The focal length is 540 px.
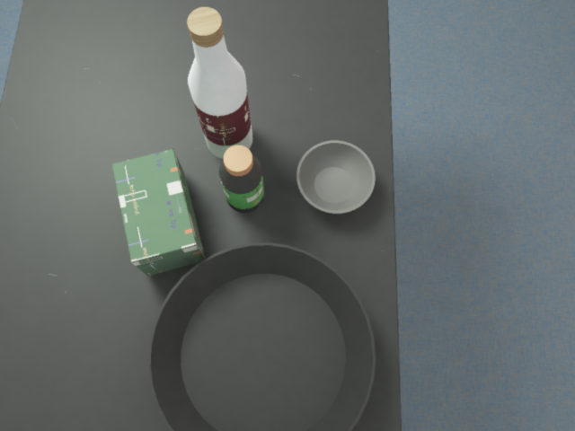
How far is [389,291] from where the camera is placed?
0.631 meters

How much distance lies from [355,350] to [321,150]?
24.2 cm

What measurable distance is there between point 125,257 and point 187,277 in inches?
3.93

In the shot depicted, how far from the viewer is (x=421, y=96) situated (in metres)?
1.454

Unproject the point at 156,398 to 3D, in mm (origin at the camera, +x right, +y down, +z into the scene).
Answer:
(-134, 188, 550)

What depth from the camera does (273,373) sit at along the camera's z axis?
59.8cm

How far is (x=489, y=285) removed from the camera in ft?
4.247

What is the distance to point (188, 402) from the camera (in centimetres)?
58.2

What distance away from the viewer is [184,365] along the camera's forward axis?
59.9cm

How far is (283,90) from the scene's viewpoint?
0.713 m

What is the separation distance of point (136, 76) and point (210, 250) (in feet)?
0.865

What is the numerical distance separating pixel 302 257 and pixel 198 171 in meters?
0.180

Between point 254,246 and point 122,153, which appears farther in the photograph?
point 122,153

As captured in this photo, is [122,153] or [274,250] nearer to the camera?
[274,250]

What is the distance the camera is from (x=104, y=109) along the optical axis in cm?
70.3

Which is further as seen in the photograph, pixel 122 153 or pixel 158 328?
pixel 122 153

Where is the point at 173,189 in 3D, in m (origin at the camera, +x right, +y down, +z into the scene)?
(-0.125, -0.029, 0.591)

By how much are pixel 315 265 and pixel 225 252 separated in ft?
0.334

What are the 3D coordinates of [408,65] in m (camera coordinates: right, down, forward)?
(0.335, -0.415, 1.483)

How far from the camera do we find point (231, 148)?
56.5 cm

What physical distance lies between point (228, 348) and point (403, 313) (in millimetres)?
754
